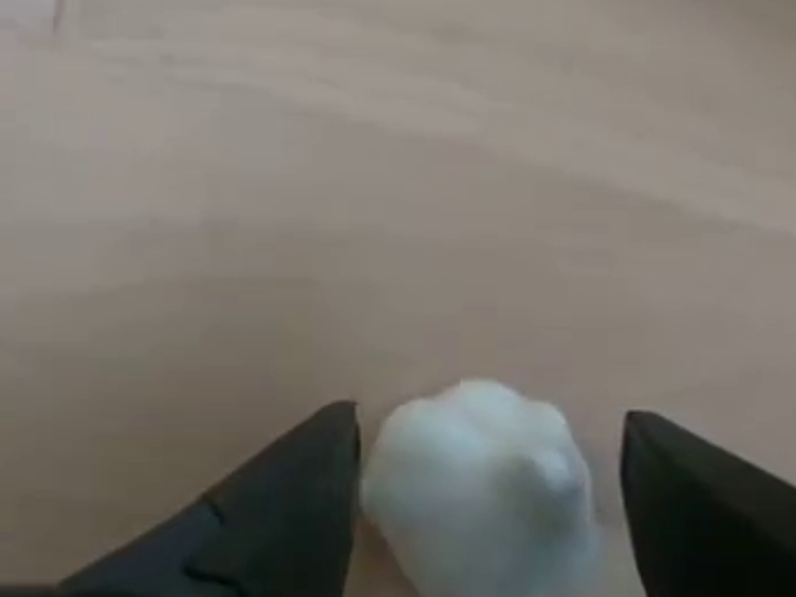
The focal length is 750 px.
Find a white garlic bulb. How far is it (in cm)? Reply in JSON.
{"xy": [480, 494], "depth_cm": 12.0}
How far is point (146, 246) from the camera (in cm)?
12.0
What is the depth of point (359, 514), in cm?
12.7
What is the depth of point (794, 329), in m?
0.15
